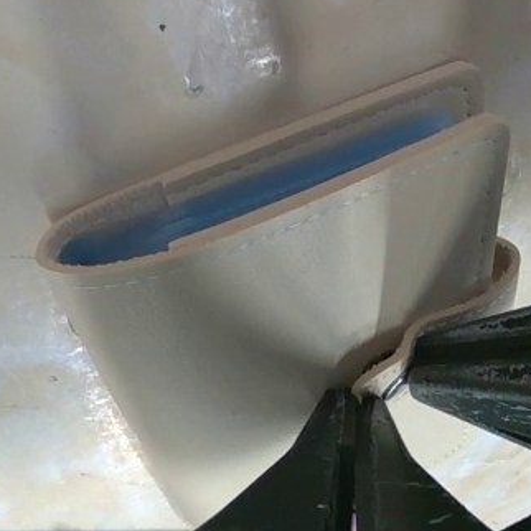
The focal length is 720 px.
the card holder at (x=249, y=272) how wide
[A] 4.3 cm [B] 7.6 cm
[B]
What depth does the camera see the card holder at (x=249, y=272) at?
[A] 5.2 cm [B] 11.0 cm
[B]
